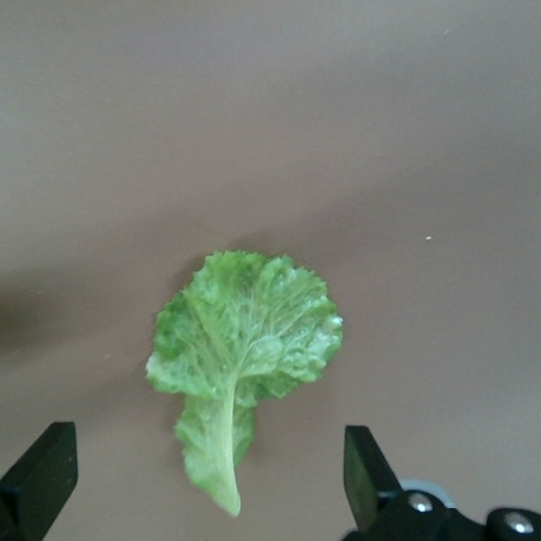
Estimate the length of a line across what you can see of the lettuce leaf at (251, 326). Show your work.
Real span ≈ 14.0 cm
Edges: (181, 441), (292, 260)
Apparent span = √((292 - 181)² + (441 - 260)²) = 212 px
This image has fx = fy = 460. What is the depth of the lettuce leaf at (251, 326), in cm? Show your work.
Depth = focal length × real span / apparent span = 460 × 14.0 / 212 = 30.4 cm
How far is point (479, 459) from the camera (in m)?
0.368
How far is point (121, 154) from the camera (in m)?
0.251
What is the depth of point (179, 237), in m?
0.272
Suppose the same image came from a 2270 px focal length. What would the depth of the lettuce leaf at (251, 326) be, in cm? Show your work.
Depth = focal length × real span / apparent span = 2270 × 14.0 / 212 = 149.9 cm
